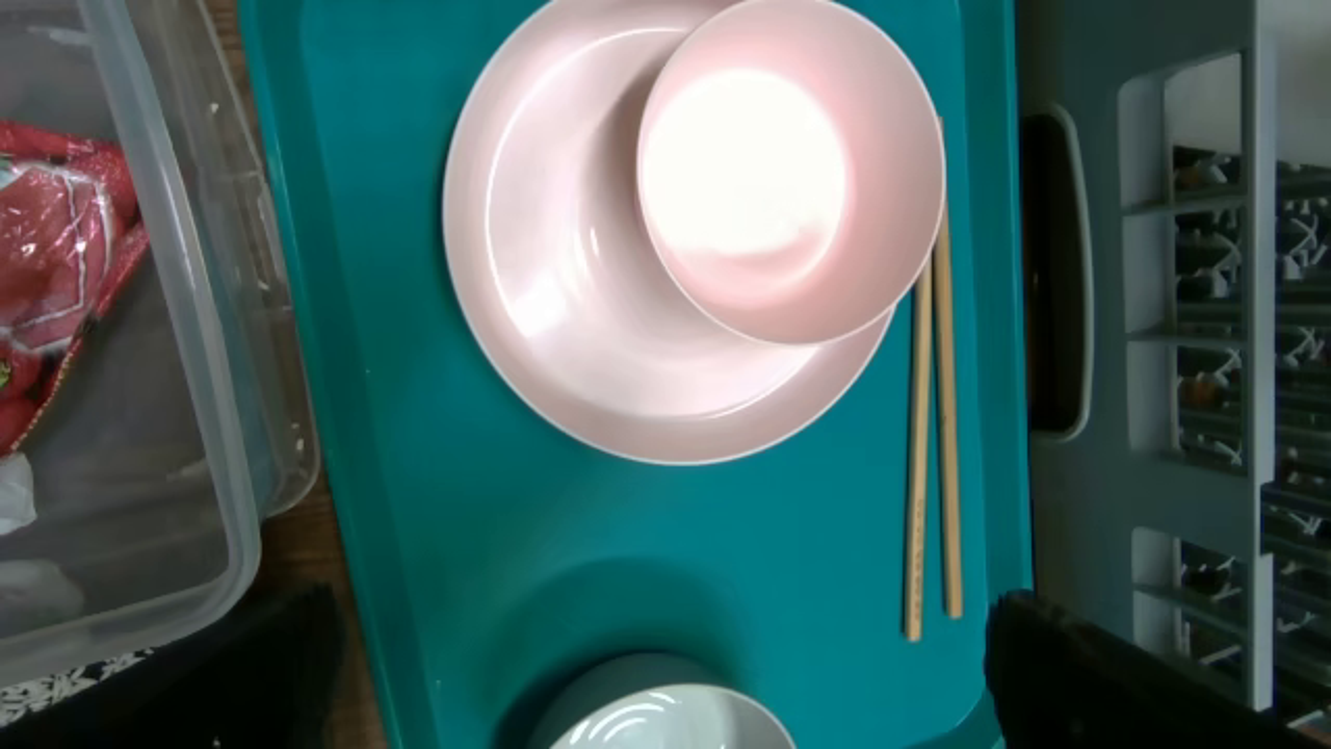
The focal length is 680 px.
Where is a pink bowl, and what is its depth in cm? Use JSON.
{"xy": [793, 190], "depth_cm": 28.2}
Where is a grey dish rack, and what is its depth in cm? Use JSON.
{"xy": [1176, 231], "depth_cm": 26.5}
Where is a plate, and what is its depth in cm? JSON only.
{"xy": [676, 394], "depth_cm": 27.8}
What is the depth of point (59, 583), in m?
0.23
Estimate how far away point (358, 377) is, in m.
0.25
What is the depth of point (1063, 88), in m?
0.29
